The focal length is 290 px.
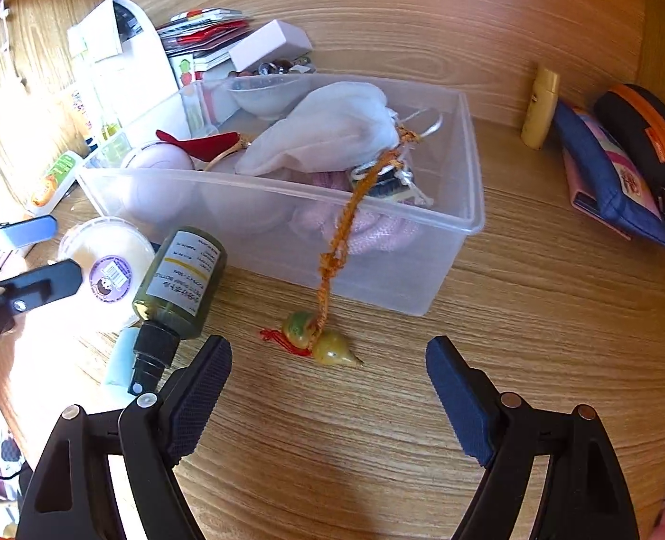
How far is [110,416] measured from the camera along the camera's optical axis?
5.9 cm

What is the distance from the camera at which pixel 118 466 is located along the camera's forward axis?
100 mm

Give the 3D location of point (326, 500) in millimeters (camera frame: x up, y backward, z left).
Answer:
(-100, -99, 2)

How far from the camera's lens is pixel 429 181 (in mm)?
221

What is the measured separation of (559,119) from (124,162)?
0.41 meters

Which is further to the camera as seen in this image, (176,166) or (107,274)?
(176,166)

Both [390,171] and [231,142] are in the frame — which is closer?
[390,171]

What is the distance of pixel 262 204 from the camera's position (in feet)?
0.39

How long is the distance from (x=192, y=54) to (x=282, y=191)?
275 millimetres

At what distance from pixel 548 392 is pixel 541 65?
0.32m

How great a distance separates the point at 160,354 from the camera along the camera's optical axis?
0.12 metres

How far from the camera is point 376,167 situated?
110mm

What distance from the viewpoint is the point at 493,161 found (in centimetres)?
24.3

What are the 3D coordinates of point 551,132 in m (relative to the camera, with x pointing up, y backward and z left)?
(0.187, -0.287, -0.304)

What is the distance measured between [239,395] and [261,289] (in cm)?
6.4

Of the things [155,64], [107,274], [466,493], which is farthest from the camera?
[155,64]

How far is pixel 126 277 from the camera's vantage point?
0.14 meters

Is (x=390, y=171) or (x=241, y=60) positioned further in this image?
(x=241, y=60)

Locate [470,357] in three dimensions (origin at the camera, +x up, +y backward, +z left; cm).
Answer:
(-4.5, -13.6, -7.1)

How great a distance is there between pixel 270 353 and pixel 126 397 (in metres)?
0.08

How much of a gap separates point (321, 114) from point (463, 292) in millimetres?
129

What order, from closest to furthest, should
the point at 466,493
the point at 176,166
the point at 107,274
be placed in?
the point at 466,493
the point at 107,274
the point at 176,166

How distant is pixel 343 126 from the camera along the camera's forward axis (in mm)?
134
